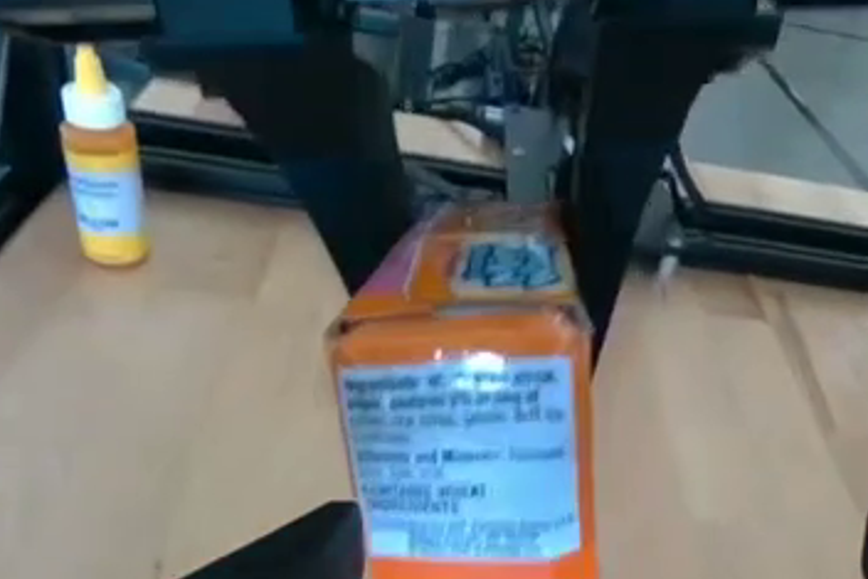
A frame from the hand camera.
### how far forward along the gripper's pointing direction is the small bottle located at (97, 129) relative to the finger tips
13.0 in.

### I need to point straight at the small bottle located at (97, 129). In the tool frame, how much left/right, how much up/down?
9.4 in left / 1.7 in up.

